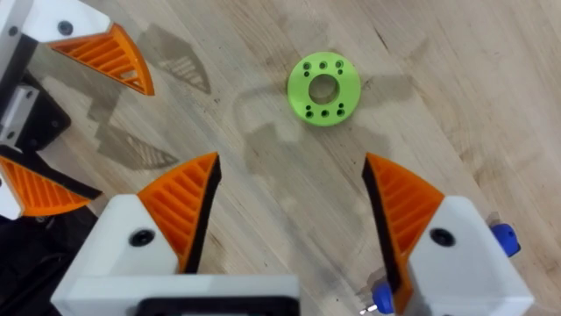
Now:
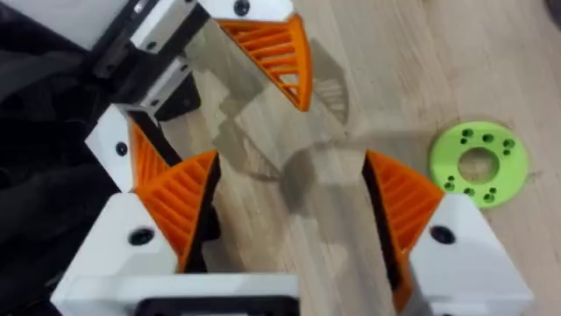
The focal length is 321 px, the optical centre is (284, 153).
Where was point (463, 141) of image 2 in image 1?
[306, 74]
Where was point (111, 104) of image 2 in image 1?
out of view
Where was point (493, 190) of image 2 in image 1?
[341, 105]
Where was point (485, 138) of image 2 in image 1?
[321, 65]
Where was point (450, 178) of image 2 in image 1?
[308, 107]
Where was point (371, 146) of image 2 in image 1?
[241, 103]
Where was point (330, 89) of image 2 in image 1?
[185, 66]
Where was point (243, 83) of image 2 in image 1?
[104, 86]
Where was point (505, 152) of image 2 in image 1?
[339, 72]
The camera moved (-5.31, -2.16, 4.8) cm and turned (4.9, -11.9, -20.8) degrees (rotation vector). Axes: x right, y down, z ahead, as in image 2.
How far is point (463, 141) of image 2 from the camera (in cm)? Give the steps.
Match in image 1: (306, 74)
Lens distortion: small
Corrected for the turn = (306, 74) rotated by (-4.9, 11.9, 20.8) degrees = (396, 125)
Parallax in x = 396 − 463 = -67 px
Pixels from centre = 396 − 284 = 112 px
Depth = (focal length × move right − pixels from centre × move ahead) / parallax = (321 × (-5.31) − 112 × 4.8) / (-67) = (-1704.51 − 537.6) / (-67) = -2242.11 / (-67) = 33.5 cm
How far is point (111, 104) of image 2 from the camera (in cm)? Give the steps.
Match in image 1: out of view, so can't triangulate
Depth by eye ≈ 23.0 cm
